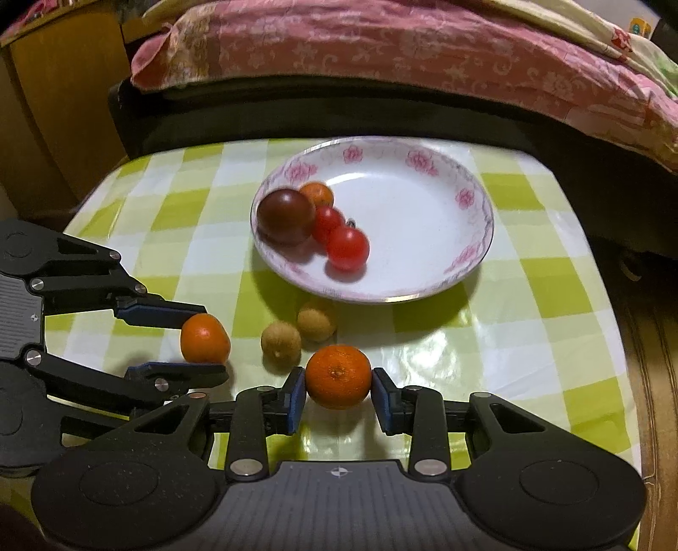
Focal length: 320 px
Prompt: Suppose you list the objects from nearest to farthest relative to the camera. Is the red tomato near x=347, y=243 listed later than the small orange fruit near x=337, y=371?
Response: Yes

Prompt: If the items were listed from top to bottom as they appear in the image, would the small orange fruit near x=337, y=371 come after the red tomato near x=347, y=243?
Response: Yes

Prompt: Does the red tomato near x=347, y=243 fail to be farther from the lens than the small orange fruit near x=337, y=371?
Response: No

